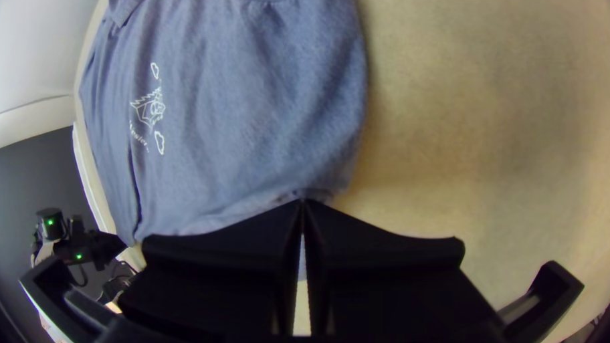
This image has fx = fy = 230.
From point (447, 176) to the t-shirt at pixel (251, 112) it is 10.7 cm.
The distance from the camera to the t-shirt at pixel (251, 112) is 12.1 cm.
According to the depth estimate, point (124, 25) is 17.9 cm from the camera.
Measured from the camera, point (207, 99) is 13.9 cm away.
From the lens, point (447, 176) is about 9.4 cm away.
